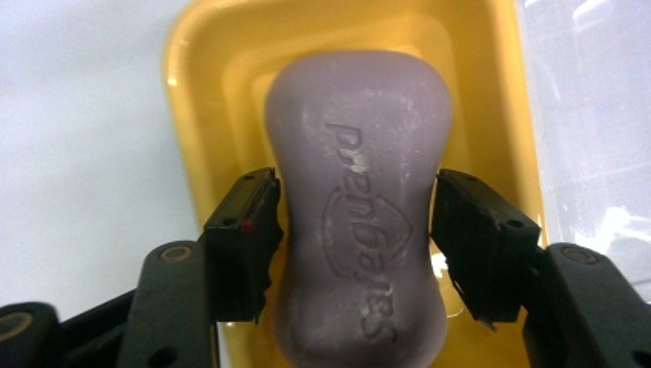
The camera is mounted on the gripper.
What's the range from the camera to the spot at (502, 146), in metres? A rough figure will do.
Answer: Approximately 0.09 m.
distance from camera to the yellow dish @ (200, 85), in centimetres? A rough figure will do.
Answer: Roughly 9 cm.
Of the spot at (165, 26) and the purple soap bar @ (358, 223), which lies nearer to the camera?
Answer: The closer one is the purple soap bar @ (358, 223).
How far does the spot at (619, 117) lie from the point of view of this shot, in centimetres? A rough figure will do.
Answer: I'd estimate 12 cm.
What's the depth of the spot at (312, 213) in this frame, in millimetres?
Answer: I'd estimate 78 mm.
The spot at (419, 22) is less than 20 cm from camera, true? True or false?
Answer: True
